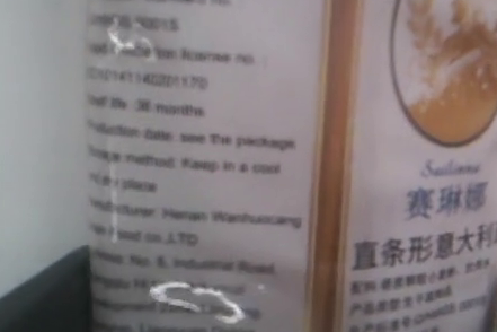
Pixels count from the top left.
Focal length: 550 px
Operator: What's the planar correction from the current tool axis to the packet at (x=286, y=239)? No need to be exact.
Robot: left 4 mm, up 25 mm
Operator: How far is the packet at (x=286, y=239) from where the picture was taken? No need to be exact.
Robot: 92 mm
